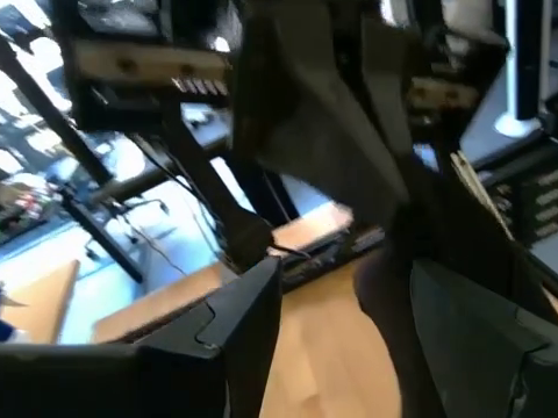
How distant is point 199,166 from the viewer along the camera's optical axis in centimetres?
52.8

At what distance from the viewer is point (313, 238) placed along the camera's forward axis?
0.72 metres

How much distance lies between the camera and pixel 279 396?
517 mm

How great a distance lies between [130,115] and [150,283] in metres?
2.11

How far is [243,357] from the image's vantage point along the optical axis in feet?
0.23

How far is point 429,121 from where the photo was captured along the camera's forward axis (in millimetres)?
185

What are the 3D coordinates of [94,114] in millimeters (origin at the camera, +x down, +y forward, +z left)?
(-34, 141, 67)

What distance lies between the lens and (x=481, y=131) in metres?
1.97

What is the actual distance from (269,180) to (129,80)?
3.153ft

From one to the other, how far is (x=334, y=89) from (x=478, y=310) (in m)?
0.08

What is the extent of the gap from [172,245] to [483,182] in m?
1.95

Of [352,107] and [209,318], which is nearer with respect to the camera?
[209,318]

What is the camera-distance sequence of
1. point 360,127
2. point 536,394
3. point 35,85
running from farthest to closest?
point 35,85
point 360,127
point 536,394

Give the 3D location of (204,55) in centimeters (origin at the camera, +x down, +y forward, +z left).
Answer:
(-5.6, 13.9, 2.7)

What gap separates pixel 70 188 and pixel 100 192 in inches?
39.10

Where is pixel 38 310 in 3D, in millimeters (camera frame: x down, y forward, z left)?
(215, 821, 505)

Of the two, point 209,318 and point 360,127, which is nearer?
point 209,318

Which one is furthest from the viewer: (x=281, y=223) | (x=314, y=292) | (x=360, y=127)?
(x=281, y=223)

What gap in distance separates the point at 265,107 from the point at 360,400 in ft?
1.46

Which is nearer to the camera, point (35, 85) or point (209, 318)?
point (209, 318)

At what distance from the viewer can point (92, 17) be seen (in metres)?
0.13

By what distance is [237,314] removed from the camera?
0.07 meters

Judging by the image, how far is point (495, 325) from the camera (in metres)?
0.06
